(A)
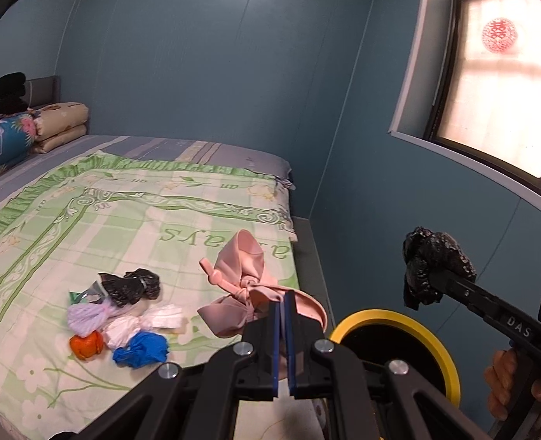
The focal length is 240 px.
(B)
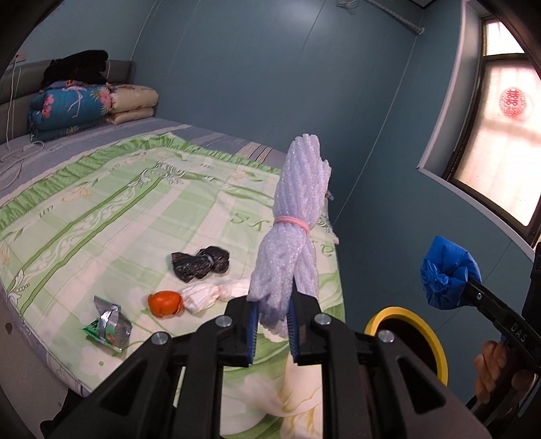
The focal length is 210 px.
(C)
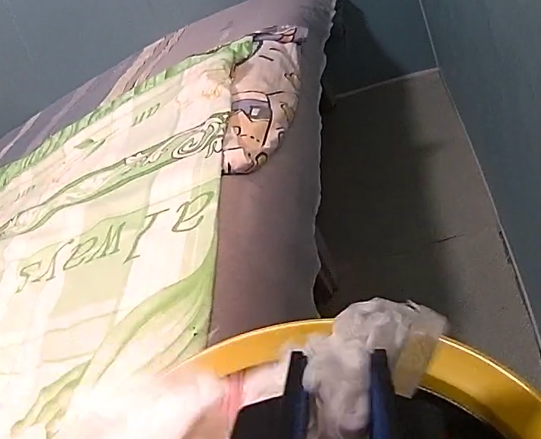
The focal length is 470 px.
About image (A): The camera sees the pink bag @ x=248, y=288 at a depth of 138 mm.
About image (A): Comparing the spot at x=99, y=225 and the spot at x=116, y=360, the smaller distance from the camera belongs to the spot at x=116, y=360.
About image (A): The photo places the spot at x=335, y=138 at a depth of 1667 mm.
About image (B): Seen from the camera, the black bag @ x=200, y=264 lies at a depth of 400 mm.
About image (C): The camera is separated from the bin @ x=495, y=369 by 171 mm.
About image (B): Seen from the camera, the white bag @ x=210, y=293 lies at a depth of 356 mm.
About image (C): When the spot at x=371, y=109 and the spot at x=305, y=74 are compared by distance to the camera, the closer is the spot at x=305, y=74.
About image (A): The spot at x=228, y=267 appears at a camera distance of 152 mm.
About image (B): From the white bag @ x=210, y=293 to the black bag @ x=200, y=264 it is 73 mm.
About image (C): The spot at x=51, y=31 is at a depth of 1696 mm.
